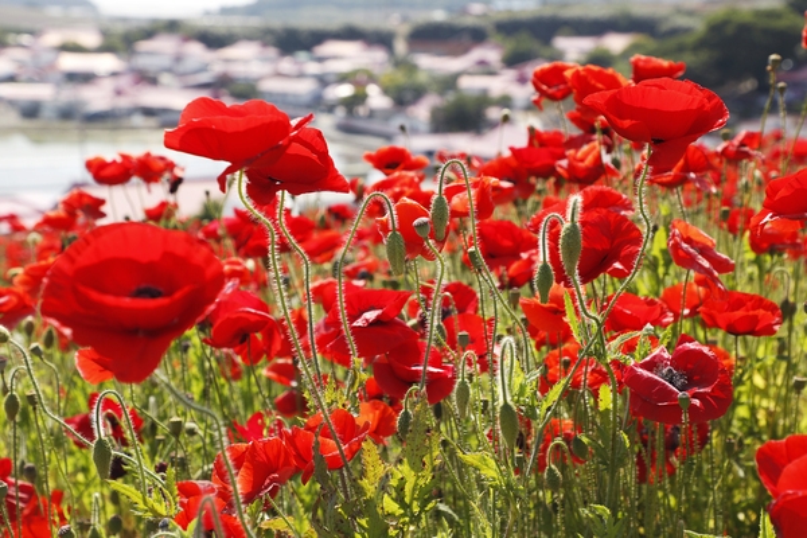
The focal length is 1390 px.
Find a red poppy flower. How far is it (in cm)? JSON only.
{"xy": [132, 292], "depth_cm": 51.5}
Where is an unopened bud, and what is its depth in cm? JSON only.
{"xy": [509, 424], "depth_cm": 57.9}
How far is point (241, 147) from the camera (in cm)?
56.3
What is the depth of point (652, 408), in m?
0.63
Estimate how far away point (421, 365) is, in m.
0.68
